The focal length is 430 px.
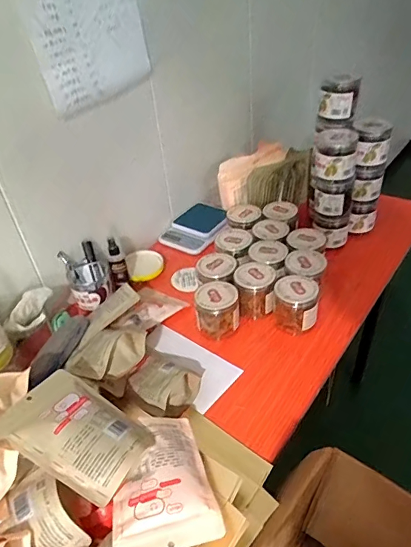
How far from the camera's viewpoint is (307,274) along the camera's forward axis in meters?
0.84

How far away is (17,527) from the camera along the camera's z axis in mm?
512

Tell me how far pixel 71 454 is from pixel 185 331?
36.7 centimetres

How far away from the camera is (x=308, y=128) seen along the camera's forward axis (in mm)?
1211

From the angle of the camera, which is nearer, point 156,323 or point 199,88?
point 156,323

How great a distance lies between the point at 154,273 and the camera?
1036 millimetres

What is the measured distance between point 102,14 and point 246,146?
629mm

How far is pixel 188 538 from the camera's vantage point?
499 millimetres

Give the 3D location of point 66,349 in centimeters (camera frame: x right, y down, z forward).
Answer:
(-24.7, 13.7, 77.2)

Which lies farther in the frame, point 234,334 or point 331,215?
point 331,215

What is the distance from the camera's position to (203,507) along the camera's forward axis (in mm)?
523

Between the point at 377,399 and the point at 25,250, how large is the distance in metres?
1.72

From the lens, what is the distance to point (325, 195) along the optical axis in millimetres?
956

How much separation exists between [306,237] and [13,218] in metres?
0.57

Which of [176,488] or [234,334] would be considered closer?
[176,488]

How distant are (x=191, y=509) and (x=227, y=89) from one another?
1162 millimetres

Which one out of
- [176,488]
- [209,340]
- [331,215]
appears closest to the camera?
[176,488]

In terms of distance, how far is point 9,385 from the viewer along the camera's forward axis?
2.049 feet

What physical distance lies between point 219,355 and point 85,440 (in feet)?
1.07

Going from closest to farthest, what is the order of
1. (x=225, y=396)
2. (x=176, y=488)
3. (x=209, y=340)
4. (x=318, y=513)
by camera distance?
(x=176, y=488) → (x=318, y=513) → (x=225, y=396) → (x=209, y=340)

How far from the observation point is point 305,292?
31.35 inches

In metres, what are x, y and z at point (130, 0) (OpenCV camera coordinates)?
(-0.143, -0.520, 0.883)

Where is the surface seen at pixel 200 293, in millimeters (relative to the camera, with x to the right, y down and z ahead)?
(-8, 39, 825)
